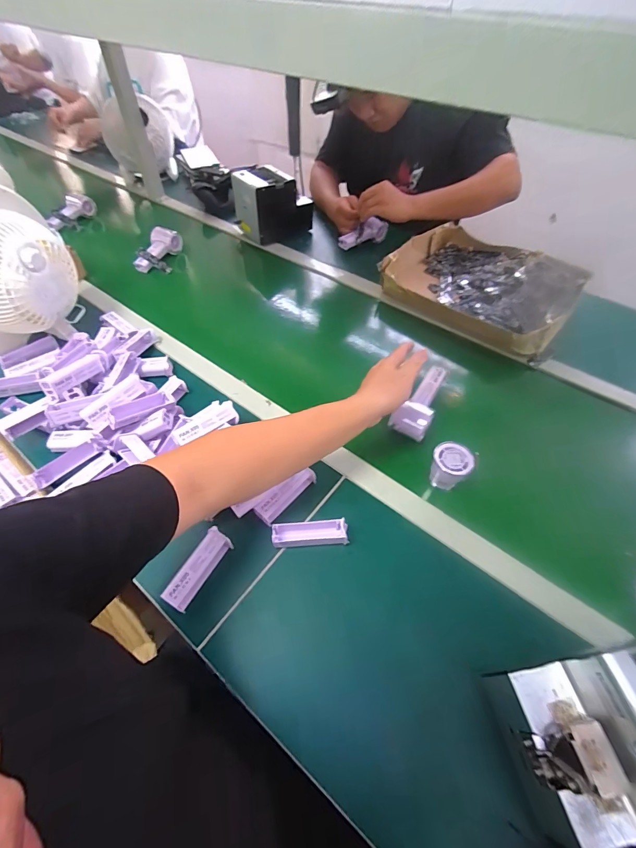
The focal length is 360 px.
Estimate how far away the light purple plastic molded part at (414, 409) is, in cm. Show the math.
Endpoints: (439, 366), (404, 436)
True span ≈ 13.5 cm
Span in the image = √((439 − 404)² + (436 − 366)²) = 78 px
Distance = focal length × true span ÷ span in the image = 360 × 13.5 ÷ 78 = 62.3 cm
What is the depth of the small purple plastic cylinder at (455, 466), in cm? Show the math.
Endpoints: (448, 442), (448, 490)
True span ≈ 7.4 cm
Span in the image = 490 − 442 = 48 px
Distance = focal length × true span ÷ span in the image = 360 × 7.4 ÷ 48 = 55.5 cm
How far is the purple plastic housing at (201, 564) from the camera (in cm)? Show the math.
Endpoints: (223, 534), (170, 606)
True span ≈ 11.8 cm
Span in the image = √((223 − 170)² + (606 − 534)²) = 89 px
Distance = focal length × true span ÷ span in the image = 360 × 11.8 ÷ 89 = 47.7 cm
